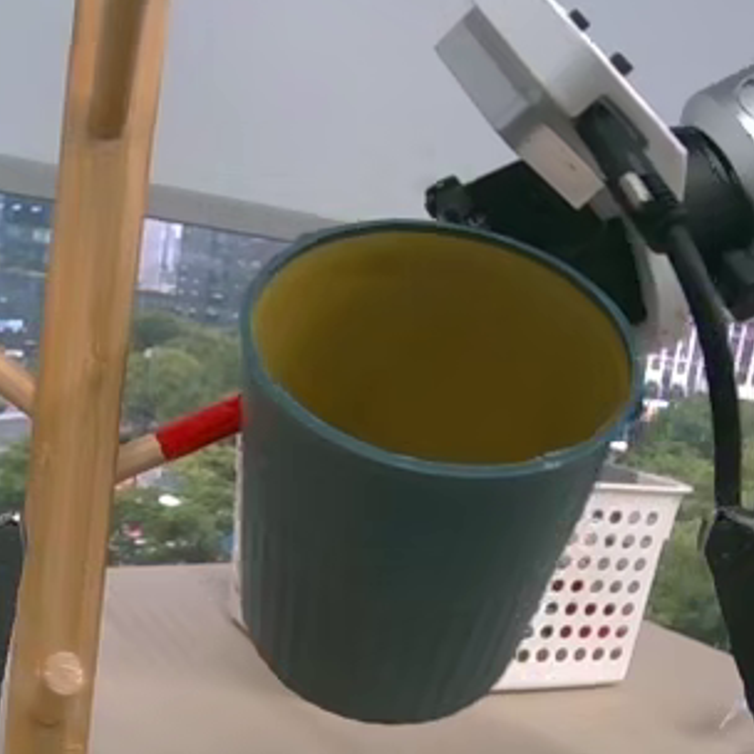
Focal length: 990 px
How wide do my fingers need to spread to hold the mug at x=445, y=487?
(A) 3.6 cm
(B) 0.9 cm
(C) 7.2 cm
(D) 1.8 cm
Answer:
(C) 7.2 cm
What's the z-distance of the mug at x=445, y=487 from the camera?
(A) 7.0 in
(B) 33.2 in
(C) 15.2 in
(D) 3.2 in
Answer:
(A) 7.0 in
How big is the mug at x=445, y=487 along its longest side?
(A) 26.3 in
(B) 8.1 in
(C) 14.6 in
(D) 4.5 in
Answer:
(D) 4.5 in
